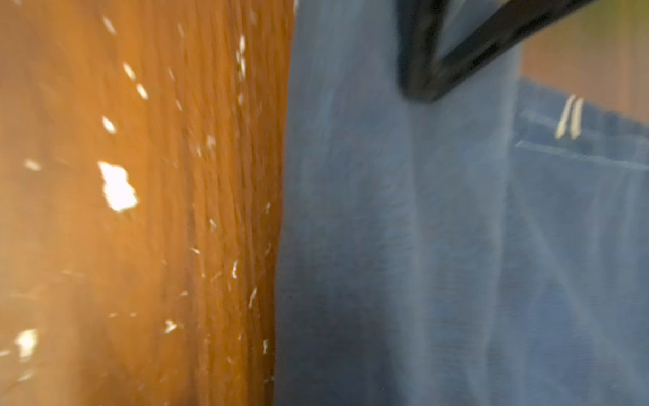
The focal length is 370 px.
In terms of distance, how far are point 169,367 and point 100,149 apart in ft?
0.231

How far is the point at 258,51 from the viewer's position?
14.7 cm

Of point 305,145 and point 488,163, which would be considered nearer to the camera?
point 305,145

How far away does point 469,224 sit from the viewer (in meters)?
0.162

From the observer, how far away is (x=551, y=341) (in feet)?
0.645

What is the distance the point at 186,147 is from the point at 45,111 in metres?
0.043

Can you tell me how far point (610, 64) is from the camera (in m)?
0.295

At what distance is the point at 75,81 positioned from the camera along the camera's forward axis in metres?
0.110

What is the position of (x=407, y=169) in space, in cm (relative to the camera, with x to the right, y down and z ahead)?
(3.1, -1.1, 15.0)

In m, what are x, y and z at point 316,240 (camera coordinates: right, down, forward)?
(-0.003, 0.014, 0.137)

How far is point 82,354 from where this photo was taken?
10.0cm

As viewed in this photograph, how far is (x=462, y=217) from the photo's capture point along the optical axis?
161 mm

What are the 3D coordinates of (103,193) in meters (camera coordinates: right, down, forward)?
(-0.070, -0.003, 0.110)

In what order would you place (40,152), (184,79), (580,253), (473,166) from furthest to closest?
(580,253), (473,166), (184,79), (40,152)

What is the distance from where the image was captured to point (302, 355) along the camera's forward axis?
13.1 cm

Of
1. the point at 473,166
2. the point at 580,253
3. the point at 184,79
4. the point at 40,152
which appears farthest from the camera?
the point at 580,253

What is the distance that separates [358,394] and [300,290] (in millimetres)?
41

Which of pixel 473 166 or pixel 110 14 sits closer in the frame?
pixel 110 14

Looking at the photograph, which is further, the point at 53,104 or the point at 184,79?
the point at 184,79

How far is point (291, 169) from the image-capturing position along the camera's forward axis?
0.459 ft

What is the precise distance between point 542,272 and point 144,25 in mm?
202

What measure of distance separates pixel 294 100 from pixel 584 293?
0.186 metres

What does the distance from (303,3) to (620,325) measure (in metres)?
0.242
